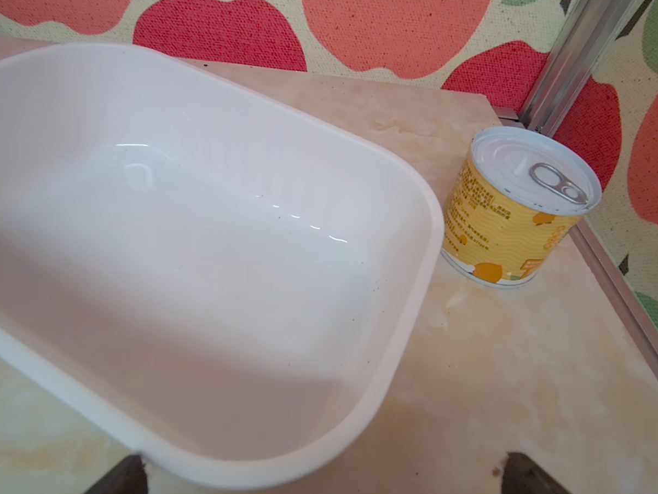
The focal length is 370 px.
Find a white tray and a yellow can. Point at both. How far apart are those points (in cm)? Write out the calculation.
White tray: pixel (171, 242), depth: about 21.9 cm
Yellow can: pixel (524, 192), depth: about 20.4 cm
Gap in the image plane: about 20.4 cm
Depth gap = 21.9 - 20.4 = 1.5 cm
Distance = sqrt(gap in the image plane^2 + depth gap^2) = sqrt(20.4^2 + 1.5^2) = 20.5 cm
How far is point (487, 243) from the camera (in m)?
0.220
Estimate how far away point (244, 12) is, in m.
0.361
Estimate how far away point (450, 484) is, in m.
0.162
